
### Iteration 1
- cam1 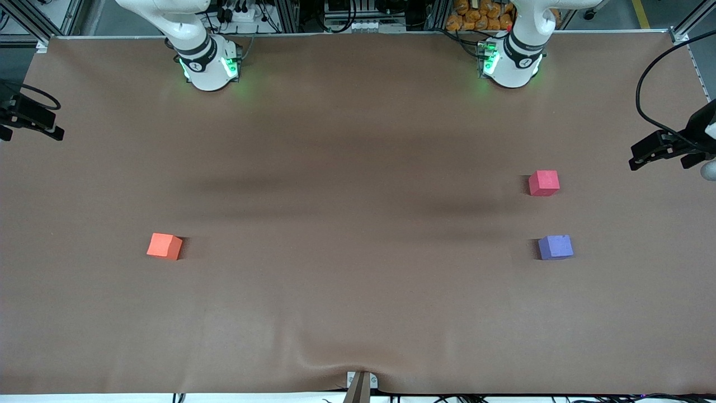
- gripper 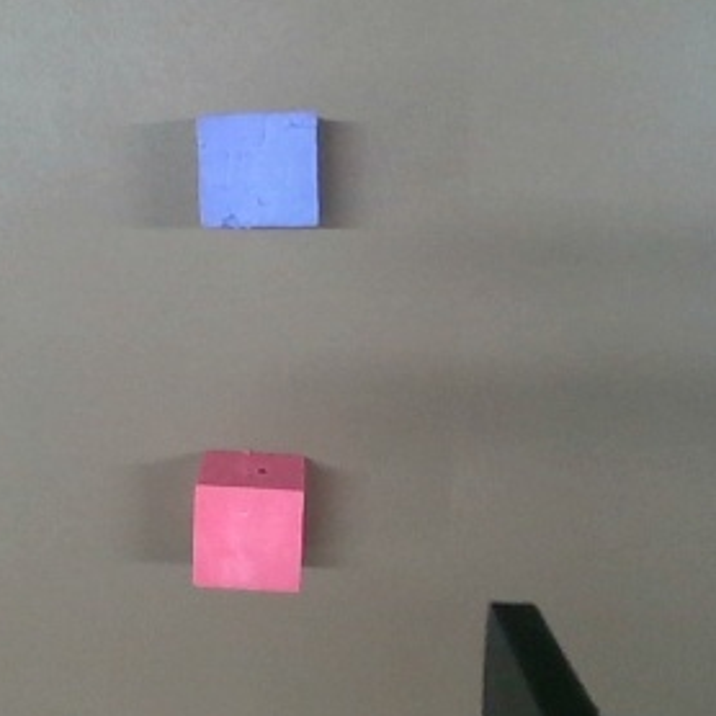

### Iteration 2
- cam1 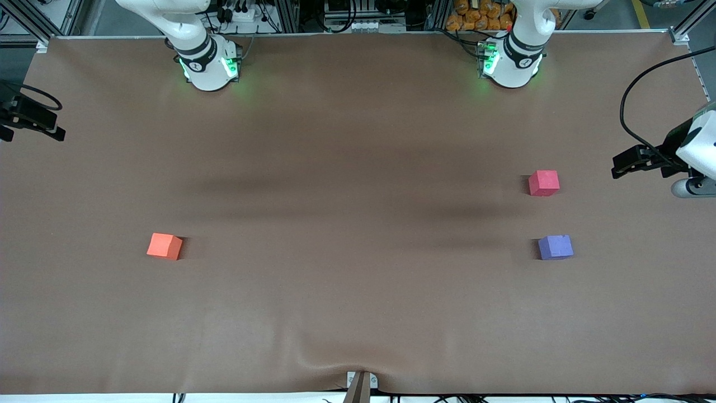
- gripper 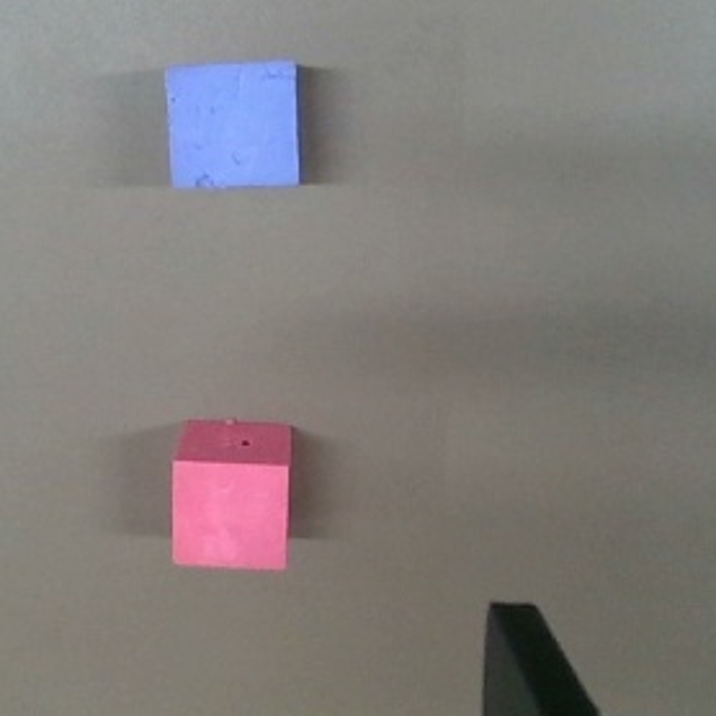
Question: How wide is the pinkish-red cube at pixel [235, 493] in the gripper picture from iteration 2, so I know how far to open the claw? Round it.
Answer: 6 cm.

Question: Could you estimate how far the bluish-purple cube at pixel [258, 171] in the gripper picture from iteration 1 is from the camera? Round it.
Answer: 52 cm.

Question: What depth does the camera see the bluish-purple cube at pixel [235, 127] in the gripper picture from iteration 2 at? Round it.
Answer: 48 cm.

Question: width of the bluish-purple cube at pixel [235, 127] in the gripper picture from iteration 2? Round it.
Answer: 6 cm.

